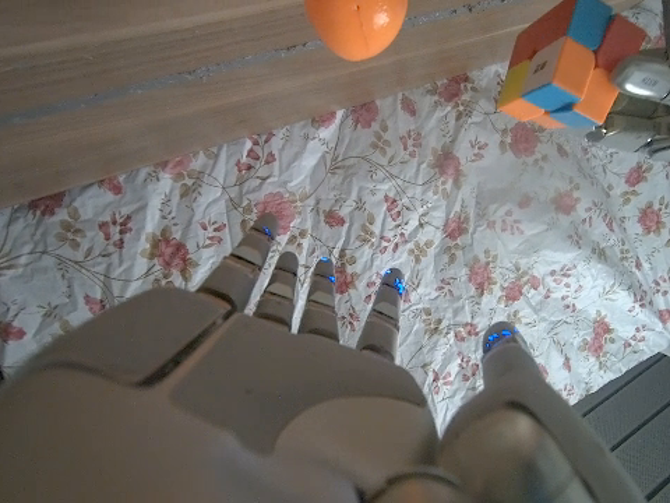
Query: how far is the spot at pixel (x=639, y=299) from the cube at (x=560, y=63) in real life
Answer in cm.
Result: About 94.2 cm
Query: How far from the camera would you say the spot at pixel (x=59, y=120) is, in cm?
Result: About 33.5 cm
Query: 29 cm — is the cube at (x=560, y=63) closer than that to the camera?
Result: Yep
